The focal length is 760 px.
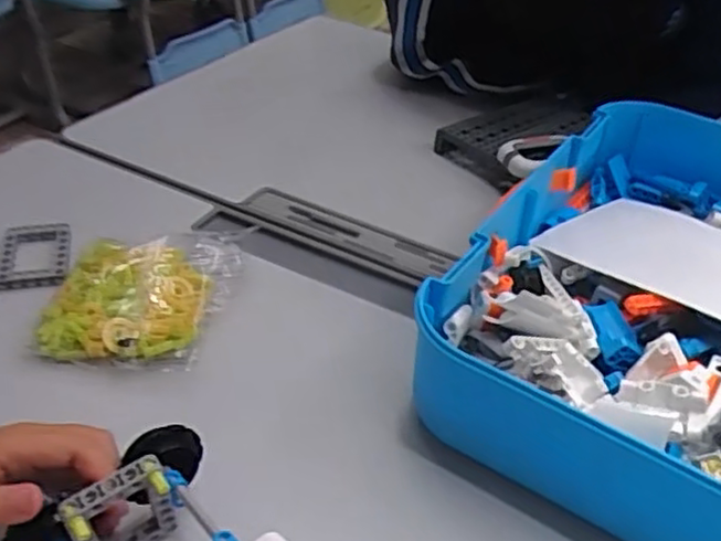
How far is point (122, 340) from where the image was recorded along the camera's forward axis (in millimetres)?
519

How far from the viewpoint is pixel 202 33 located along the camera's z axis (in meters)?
1.76

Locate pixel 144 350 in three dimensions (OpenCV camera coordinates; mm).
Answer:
(-147, 54, 521)

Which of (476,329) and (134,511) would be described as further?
(476,329)

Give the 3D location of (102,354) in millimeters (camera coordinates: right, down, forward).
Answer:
(-174, 57, 520)

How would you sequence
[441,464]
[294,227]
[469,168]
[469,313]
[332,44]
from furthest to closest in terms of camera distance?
[332,44], [469,168], [294,227], [469,313], [441,464]

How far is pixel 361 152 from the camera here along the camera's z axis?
84.8 centimetres

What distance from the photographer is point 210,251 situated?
58.8cm

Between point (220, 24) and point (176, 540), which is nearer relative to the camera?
point (176, 540)

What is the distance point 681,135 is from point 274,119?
448mm

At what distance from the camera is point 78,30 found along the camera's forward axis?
2.15 m

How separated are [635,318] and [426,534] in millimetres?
208

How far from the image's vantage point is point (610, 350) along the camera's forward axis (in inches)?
19.89

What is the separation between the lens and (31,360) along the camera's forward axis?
20.70 inches

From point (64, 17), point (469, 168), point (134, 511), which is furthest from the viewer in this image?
point (64, 17)

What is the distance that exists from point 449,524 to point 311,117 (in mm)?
558

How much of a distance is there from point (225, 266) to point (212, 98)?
1.148 ft

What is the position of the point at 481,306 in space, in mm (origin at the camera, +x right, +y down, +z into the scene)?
(84, 25, 521)

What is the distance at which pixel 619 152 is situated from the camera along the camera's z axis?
2.260 feet

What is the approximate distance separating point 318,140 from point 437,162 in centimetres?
16.1

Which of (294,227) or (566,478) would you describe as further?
(294,227)

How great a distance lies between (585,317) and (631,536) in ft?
0.51

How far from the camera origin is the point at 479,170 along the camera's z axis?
0.76 m
